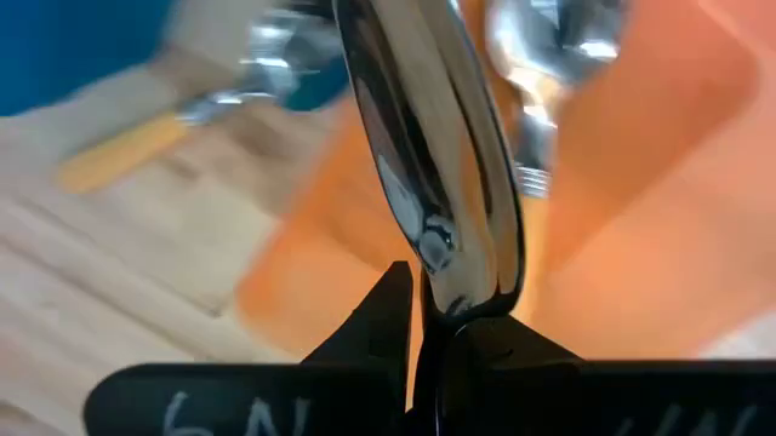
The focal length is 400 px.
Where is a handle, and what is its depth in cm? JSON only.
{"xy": [98, 165], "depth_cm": 19.6}
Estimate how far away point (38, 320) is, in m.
0.27
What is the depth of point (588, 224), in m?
0.17
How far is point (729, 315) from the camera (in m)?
0.18
